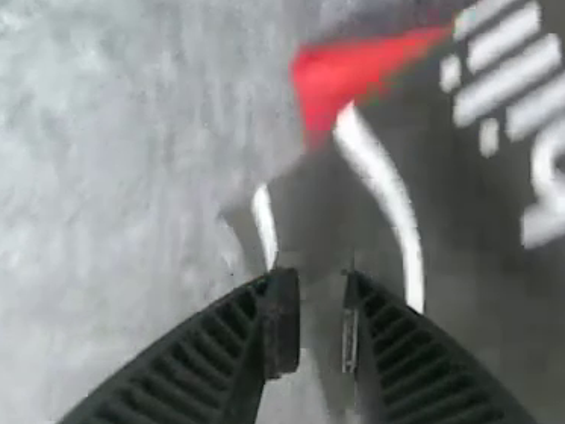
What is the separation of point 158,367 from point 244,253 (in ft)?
0.298

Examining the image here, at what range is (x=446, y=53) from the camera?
13.6cm

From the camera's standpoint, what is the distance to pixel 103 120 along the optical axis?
18.0 centimetres

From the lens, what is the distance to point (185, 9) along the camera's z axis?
0.163 metres

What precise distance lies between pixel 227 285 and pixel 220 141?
0.149 feet

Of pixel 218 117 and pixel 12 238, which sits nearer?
pixel 218 117

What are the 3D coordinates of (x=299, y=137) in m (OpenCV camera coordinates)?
(0.004, -0.019, 0.176)

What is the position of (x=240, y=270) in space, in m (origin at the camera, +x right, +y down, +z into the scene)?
(-0.012, 0.017, 0.198)

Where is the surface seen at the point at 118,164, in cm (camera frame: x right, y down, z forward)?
(-4.3, -1.3, 18.6)

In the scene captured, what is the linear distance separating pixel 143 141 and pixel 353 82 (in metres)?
0.063

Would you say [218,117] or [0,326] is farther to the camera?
[0,326]

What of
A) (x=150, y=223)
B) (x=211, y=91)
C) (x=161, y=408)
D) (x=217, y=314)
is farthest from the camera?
(x=150, y=223)

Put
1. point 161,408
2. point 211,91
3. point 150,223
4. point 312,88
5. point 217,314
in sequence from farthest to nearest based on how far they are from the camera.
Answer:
point 150,223, point 211,91, point 312,88, point 217,314, point 161,408

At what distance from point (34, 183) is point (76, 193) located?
0.45 inches

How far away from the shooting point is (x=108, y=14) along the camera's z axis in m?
0.167

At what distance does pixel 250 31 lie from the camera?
16.3 cm

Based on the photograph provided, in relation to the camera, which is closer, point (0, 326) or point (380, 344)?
point (380, 344)

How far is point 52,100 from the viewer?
180 mm

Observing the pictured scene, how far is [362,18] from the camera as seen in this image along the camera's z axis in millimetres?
158

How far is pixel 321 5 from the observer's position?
0.158 m

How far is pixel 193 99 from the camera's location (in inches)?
6.86

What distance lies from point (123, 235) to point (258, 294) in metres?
0.082

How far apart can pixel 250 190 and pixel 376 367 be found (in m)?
0.089
